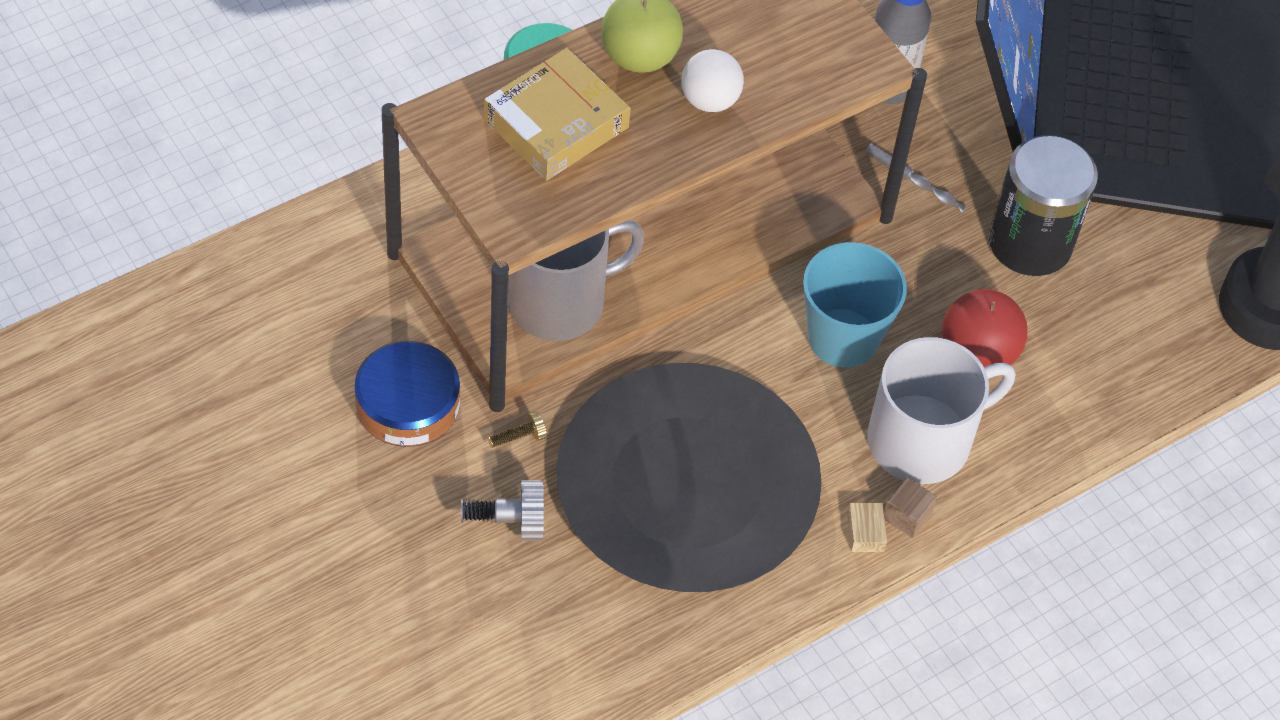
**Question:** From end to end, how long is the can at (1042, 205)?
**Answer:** 0.13m

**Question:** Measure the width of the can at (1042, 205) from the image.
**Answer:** 0.07m

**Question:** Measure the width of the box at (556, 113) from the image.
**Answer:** 0.09m

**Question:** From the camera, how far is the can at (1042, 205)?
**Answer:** 2.13m

